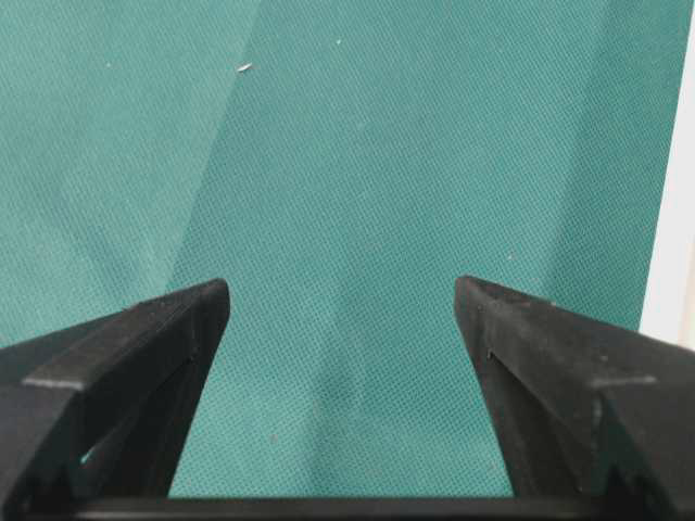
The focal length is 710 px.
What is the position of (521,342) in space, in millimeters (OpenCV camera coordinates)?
(29, 11, 113)

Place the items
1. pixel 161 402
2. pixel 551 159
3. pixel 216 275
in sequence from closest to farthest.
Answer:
pixel 161 402 → pixel 216 275 → pixel 551 159

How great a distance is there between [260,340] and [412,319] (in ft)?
0.157

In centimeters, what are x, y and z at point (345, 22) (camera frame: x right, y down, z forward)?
(0.1, -8.3, 23.5)

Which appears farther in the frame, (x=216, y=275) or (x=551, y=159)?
(x=551, y=159)

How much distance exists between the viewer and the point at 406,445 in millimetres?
216

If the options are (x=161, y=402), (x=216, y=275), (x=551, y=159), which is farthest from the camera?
(x=551, y=159)

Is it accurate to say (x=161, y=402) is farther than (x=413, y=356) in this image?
No

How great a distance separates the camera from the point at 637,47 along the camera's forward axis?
0.819 ft

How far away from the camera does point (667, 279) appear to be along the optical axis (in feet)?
0.773

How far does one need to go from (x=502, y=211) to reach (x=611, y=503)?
0.514 ft

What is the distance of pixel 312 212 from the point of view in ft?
0.731

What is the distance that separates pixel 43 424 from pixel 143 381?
2.9cm

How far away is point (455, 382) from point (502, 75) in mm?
105

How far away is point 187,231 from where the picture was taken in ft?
0.708

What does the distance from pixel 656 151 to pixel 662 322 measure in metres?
0.059

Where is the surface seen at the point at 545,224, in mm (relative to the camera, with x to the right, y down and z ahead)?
(67, -15, 233)

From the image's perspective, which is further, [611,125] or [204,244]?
[611,125]

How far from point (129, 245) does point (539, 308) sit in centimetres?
13.4

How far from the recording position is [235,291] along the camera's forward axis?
21.6 cm

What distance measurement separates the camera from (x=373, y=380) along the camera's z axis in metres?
0.218

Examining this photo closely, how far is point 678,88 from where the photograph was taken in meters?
0.249

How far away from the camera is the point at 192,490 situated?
20.5 centimetres
